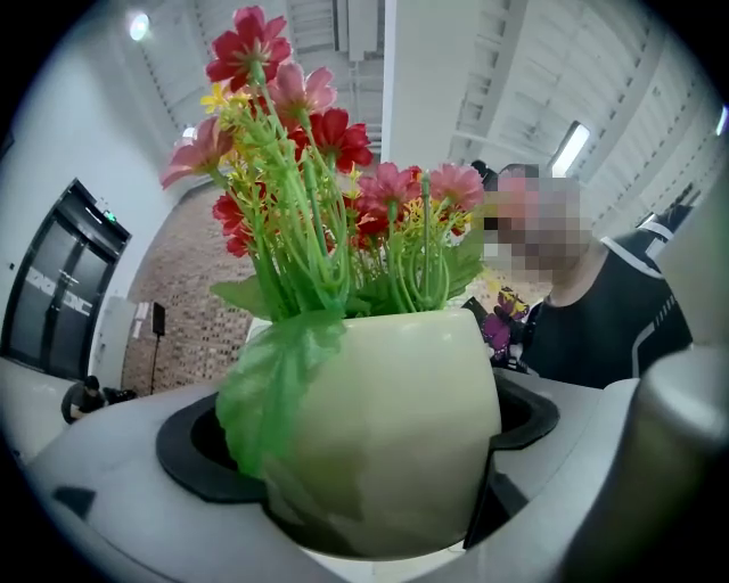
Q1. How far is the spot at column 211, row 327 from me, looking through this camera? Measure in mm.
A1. 1668 millimetres.

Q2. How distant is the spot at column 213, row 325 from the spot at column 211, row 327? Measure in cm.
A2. 4.5 centimetres.

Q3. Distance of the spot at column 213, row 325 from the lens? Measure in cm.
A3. 168.0 centimetres.

